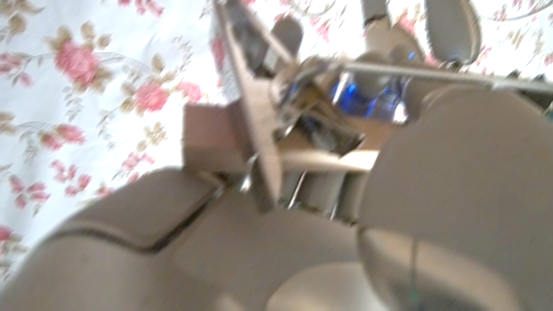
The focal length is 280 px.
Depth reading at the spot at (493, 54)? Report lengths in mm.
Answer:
624
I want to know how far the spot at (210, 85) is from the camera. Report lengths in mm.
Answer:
540
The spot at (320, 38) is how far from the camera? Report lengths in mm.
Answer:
535
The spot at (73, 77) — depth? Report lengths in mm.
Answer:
500
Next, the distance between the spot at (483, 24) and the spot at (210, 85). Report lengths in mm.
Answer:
634
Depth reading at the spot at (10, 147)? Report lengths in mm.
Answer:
533
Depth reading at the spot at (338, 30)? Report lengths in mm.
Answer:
533
